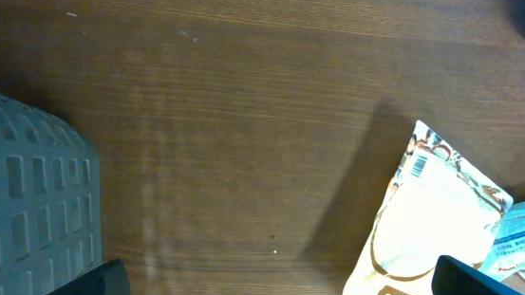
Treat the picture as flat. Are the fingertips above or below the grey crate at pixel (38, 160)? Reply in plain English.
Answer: The fingertips appear below the grey crate at pixel (38, 160) in the picture.
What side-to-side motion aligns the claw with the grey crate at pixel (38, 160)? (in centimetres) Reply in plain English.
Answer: The lateral offset of the grey crate at pixel (38, 160) from the gripper fingertips is 17.1 centimetres to the left.
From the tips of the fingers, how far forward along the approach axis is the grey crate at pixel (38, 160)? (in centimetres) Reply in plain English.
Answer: The along-axis distance from the fingertips to the grey crate at pixel (38, 160) works out to 12.2 centimetres.
